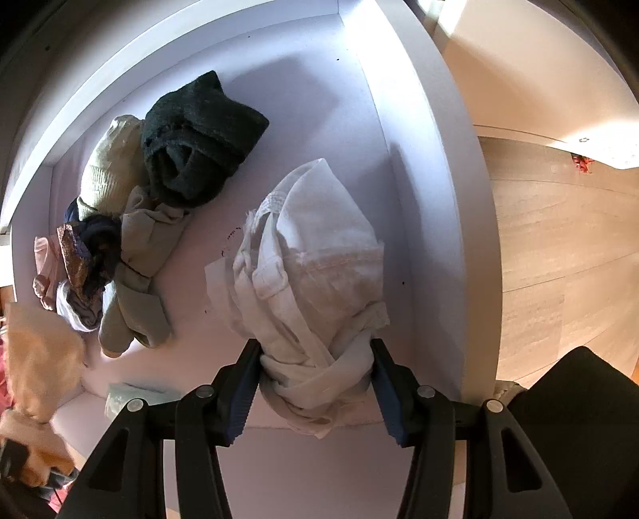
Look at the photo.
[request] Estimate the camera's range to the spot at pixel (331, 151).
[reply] 0.145 metres
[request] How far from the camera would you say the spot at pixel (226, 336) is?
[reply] 0.167 metres
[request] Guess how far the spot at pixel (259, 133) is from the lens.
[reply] 0.129 metres
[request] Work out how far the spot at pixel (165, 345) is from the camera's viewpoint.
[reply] 0.175 metres
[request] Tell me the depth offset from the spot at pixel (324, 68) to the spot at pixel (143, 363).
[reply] 0.041 metres
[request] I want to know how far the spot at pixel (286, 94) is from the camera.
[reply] 0.144 metres
